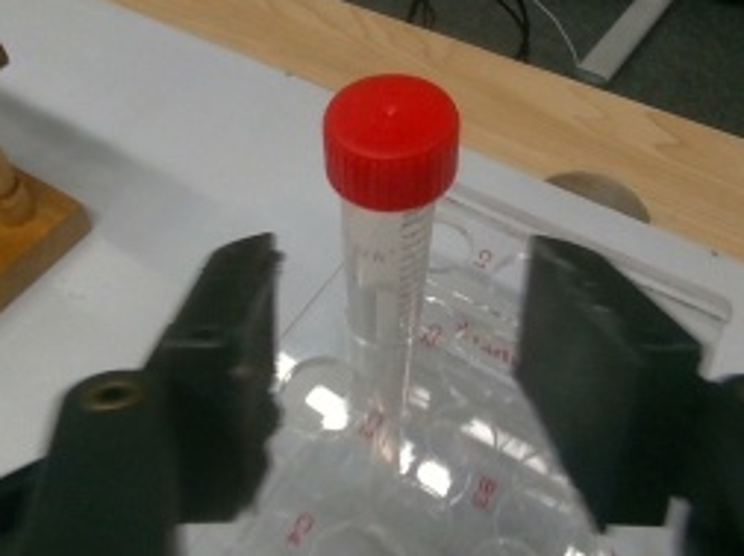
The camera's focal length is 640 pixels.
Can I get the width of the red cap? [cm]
2.0 cm
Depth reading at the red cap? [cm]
9.4 cm
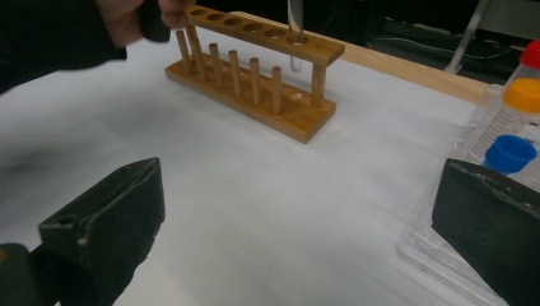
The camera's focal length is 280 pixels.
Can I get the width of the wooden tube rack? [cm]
10.4 cm
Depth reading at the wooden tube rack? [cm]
31.6 cm
